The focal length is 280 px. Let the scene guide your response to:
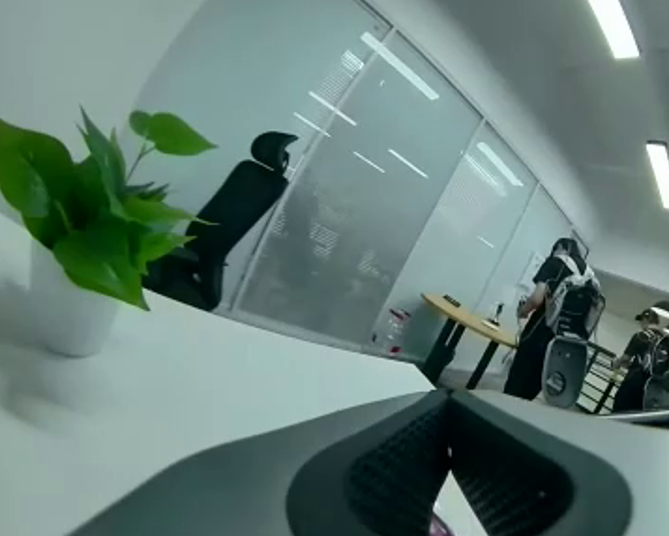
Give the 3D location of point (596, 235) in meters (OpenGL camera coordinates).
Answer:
(3.849, 0.479, -2.999)

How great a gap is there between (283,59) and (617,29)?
2.170 meters

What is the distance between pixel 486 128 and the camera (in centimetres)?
212.7

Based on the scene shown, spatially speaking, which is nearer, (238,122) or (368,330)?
(238,122)

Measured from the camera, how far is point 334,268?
219.8 cm

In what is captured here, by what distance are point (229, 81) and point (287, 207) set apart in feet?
2.913

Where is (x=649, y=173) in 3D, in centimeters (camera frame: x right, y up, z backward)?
(356.3, 114.7, -184.1)

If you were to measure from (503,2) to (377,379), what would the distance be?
125.68 inches

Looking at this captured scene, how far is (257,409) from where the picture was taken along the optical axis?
1.012ft

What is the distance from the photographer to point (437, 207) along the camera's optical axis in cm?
225.3

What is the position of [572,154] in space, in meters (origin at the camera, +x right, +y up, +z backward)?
(2.773, 1.423, -2.441)

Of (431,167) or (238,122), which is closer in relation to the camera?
(238,122)

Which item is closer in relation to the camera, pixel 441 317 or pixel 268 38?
pixel 268 38

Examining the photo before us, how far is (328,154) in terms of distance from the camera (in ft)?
6.367

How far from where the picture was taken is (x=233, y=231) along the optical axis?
47.94 inches

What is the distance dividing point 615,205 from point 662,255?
1.064 m

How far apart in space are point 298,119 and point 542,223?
9.189 ft

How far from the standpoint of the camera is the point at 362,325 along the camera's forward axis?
239.1 centimetres

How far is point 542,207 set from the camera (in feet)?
8.417

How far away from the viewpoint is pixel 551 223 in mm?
2679

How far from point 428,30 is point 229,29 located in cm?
146.1
